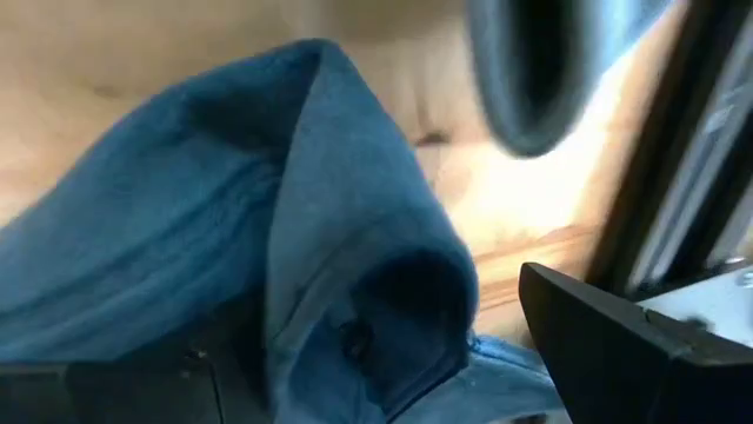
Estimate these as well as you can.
The planar move that aligns the end effector with the hat near (354,237) is 1.6 cm to the left and 2.3 cm up.
Seen from the camera, the hat near (354,237) lies at a depth of 8.0 cm.
